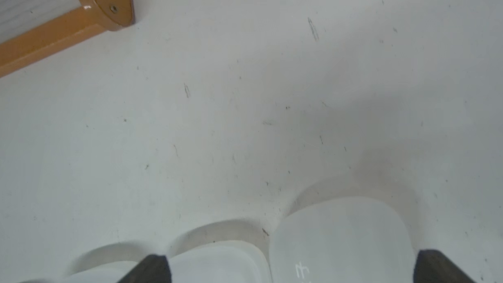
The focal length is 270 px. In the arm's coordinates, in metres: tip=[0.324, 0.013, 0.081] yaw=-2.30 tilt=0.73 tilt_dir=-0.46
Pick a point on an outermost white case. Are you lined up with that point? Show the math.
Outermost white case: at (341, 253)
Spot straight below the gripper: (306, 225)
Offset right in the image: about 0.018 m
Offset up in the image: about -0.013 m
Image right, in the arm's axes = (cos(yaw), sin(yaw)) = (cos(-2.30), sin(-2.30)) = (-0.666, -0.746)
Image up, in the arm's axes = (-sin(yaw), cos(yaw)) = (0.746, -0.666)
Move = offset right * image right + offset up * image up = 0.018 * (-0.666, -0.746) + (-0.013) * (0.746, -0.666) = (-0.022, -0.005) m
New position = tip + move = (0.324, 0.013) + (-0.022, -0.005) = (0.302, 0.008) m
Length of the move = sqrt((-0.022)^2 + (-0.005)^2) = 0.023 m
Lined up (within 0.02 m)? 0.023 >= 0.02, so no
